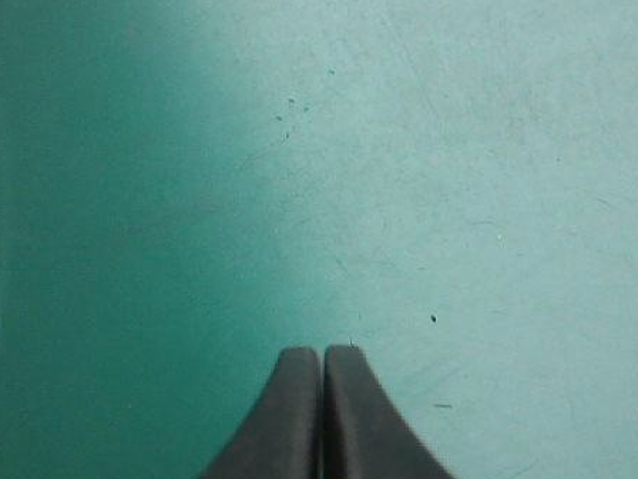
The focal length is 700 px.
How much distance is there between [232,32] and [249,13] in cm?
1.6

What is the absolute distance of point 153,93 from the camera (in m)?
0.416

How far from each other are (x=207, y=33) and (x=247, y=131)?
0.075m

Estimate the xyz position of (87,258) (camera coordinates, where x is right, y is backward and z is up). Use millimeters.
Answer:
(-126, -384, -10)

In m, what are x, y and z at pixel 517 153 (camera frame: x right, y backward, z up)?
(0.107, -0.380, 0.047)

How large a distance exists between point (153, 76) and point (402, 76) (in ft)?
0.488

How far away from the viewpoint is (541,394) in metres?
0.336

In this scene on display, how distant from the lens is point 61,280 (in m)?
0.382

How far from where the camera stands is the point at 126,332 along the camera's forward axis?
1.207 feet

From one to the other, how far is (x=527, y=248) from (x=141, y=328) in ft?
0.665

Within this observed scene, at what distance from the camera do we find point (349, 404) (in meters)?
0.096

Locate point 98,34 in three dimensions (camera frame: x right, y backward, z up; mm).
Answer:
(-136, -434, 127)

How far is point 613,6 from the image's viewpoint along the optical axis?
1.323 feet

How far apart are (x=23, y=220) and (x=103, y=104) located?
0.081 m

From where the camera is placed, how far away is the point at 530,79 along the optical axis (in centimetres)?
39.4

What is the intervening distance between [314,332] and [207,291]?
0.061 meters

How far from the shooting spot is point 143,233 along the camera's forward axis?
15.21 inches

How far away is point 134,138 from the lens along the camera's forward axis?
0.407 metres
